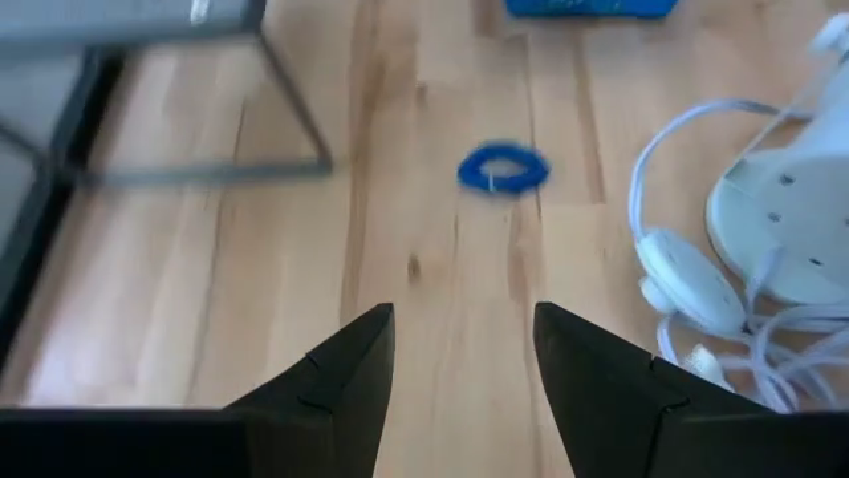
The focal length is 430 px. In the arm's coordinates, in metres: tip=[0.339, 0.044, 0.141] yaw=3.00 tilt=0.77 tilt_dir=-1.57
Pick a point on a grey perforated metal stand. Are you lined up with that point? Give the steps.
Grey perforated metal stand: at (110, 24)
Where the gripper would land if lowered straight down: (485, 380)
Offset right in the image ≈ -0.161 m
Offset up in the image ≈ 0.148 m
Image right, in the arm's axes = (cos(yaw), sin(yaw)) = (cos(3.00), sin(3.00)) = (-0.990, 0.141)
Image up, in the arm's axes = (-sin(yaw), cos(yaw)) = (-0.141, -0.990)
Move = offset right * image right + offset up * image up = -0.161 * (-0.990, 0.141) + 0.148 * (-0.141, -0.990) = (0.139, -0.169) m
New position = tip + move = (0.339, 0.044) + (0.139, -0.169) = (0.478, -0.125) m
Length of the move = sqrt(0.139^2 + (-0.169)^2) = 0.219 m
Lined up (within 0.02 m)? 0.219 >= 0.02, so no
